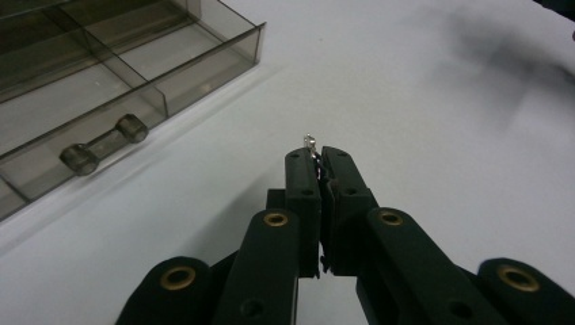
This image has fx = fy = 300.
Distance from pixel (134, 106) to pixel (262, 91)?
a: 8.0 cm
b: 13.5 cm

a: 8.0 cm

delta depth pixel (320, 309) vs pixel (346, 259)?
a: 9.6 cm
b: 4.5 cm

b: 4.5 cm

What's the depth of pixel (262, 91) in this frame?
a: 11.6 cm
b: 19.2 cm

b: 19.2 cm

Along the viewing direction, how far away is pixel (120, 161)?
a: 14.5 cm
b: 22.1 cm

a: 14.5 cm

farther from camera: pixel (134, 106) or pixel (536, 160)?
a: pixel (536, 160)
b: pixel (134, 106)

a: pixel (536, 160)

I'd like the distance from the camera to pixel (95, 251).
a: 24.8 cm
b: 17.3 cm
c: 12.1 cm

c: 12.1 cm

